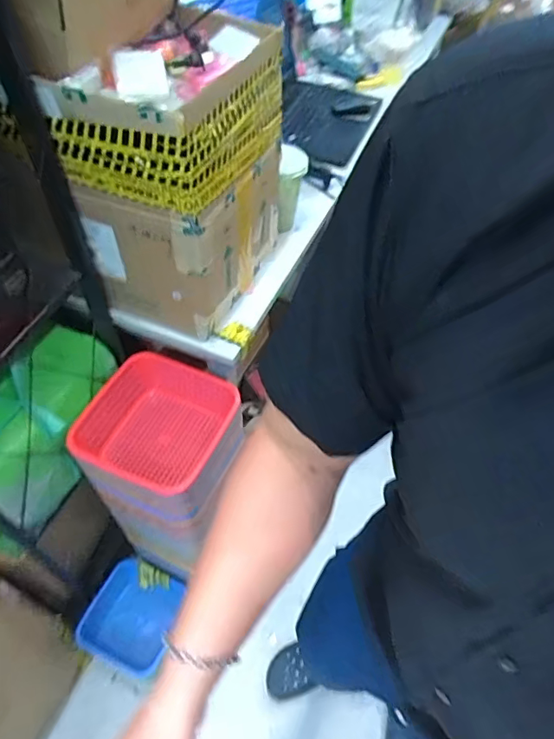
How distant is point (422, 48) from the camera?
5.211 ft

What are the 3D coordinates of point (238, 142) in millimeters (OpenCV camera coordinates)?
(-51, -306, 681)

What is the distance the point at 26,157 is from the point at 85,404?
369mm

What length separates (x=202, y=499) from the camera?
85.5 centimetres

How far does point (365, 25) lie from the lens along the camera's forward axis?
145.8cm

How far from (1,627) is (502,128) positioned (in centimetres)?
130.9

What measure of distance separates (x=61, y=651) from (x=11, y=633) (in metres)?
0.14

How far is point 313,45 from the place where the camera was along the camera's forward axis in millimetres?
1491

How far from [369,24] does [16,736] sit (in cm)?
202.3

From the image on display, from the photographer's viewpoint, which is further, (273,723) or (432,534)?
(273,723)

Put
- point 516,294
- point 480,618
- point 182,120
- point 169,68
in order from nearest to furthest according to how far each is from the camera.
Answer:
point 516,294 → point 480,618 → point 182,120 → point 169,68

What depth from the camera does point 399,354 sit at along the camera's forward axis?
0.23 meters

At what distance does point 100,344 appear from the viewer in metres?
0.90

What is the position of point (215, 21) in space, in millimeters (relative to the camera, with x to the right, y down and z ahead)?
(-87, -494, 723)

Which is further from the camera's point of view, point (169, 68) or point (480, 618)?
point (169, 68)

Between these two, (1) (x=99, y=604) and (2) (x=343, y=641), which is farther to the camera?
(1) (x=99, y=604)

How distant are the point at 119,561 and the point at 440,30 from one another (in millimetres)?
1976

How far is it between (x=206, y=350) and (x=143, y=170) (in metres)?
0.30

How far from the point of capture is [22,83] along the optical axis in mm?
573

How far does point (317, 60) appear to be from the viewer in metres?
1.48

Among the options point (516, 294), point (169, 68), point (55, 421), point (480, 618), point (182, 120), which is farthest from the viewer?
point (55, 421)

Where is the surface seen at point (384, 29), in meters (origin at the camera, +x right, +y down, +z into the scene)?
(0.323, -1.014, 1.493)

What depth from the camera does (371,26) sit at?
146.8cm
